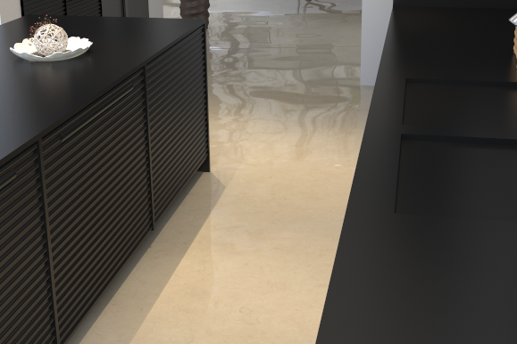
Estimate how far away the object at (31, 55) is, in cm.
338.0
